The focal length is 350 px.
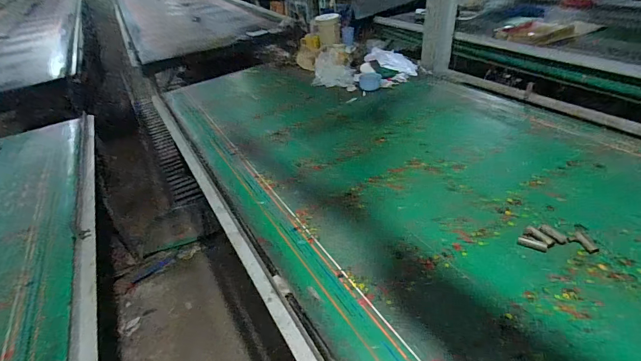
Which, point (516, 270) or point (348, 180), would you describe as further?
point (348, 180)

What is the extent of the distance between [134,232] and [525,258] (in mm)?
2153

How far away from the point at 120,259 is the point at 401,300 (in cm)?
181.6

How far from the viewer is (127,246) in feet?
6.80

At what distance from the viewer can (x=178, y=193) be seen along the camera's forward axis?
2.29 metres

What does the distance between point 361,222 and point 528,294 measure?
0.40m

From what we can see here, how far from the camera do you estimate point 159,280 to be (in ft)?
6.11

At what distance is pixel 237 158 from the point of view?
124.9 cm

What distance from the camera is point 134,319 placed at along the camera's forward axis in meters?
1.70

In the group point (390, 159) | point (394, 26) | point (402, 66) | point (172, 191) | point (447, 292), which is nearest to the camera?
point (447, 292)

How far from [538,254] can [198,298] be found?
5.205 feet

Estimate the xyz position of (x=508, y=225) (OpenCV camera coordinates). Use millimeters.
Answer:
(464, 111, 859)

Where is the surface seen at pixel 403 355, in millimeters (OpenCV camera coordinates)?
(153, 320, 637)

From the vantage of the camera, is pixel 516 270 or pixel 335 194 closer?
pixel 516 270

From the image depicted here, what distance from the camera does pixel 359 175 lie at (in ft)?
3.56

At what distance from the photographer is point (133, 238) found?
7.006 ft

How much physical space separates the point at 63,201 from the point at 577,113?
1.84 m

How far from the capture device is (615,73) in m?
1.58

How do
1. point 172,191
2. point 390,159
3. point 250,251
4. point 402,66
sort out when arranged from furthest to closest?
point 172,191
point 402,66
point 390,159
point 250,251

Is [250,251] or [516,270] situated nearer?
[516,270]

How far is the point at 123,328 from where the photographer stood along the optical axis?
5.447 feet

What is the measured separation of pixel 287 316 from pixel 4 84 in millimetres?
2358

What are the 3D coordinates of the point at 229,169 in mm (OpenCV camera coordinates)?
(-315, -38, 1196)
